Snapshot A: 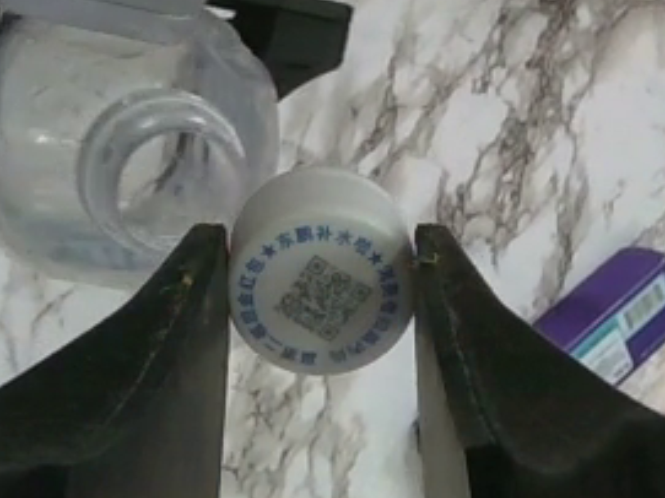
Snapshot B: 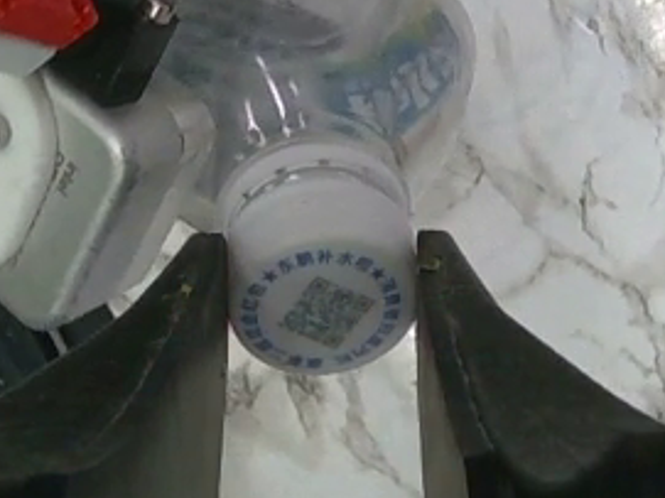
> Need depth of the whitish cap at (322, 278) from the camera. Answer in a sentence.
It's roughly 14.2 centimeters from the lens.
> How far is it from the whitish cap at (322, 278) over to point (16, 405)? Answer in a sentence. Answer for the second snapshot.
My estimate is 6.2 centimeters.
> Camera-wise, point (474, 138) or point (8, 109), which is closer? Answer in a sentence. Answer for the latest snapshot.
Point (8, 109) is closer to the camera.
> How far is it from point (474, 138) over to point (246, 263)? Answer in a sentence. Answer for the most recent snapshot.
They're about 21.7 centimeters apart.
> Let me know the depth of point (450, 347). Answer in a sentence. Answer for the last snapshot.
Its depth is about 9.7 centimeters.
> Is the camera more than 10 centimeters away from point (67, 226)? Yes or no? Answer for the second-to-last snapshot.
yes
